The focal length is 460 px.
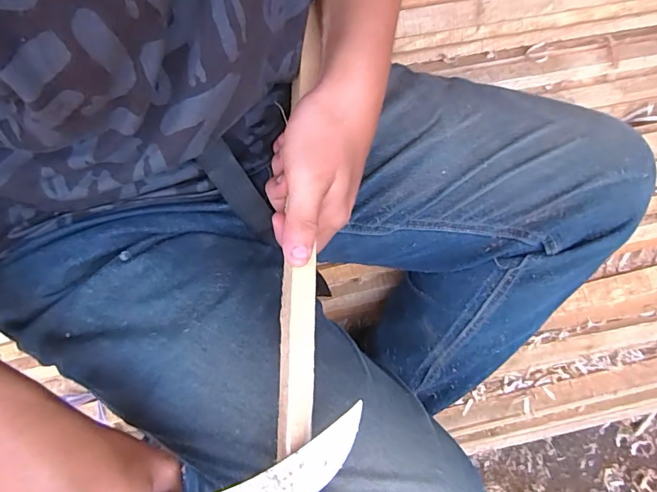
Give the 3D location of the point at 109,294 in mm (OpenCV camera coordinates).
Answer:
(-141, 32, 304)

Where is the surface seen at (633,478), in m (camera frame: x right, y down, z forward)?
(0.539, 0.411, 0.787)

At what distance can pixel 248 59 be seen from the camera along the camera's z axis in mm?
256

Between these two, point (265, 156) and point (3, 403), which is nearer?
point (3, 403)

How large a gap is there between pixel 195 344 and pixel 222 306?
0.03 meters

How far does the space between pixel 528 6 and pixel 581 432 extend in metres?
0.69

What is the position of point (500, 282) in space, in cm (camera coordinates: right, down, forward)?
(15.3, 3.2, 40.1)

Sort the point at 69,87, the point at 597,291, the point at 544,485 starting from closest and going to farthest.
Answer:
the point at 69,87, the point at 597,291, the point at 544,485

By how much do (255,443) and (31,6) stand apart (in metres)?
0.25

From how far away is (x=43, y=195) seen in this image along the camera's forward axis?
29.2cm

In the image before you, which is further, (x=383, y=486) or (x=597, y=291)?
(x=597, y=291)

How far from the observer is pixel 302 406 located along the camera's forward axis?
25.5 cm

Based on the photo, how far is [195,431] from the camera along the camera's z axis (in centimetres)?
29.4

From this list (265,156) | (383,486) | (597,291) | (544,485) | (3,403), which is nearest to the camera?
(3,403)

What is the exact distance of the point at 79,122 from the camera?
0.769ft

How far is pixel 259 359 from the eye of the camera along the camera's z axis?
300 millimetres

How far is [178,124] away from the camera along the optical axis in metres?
0.27

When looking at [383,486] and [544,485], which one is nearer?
[383,486]

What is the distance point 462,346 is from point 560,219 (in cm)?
15.4

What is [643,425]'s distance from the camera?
78.5 centimetres

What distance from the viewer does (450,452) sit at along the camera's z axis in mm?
318

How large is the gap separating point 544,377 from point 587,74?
42.5 cm

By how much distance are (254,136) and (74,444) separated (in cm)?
23.1
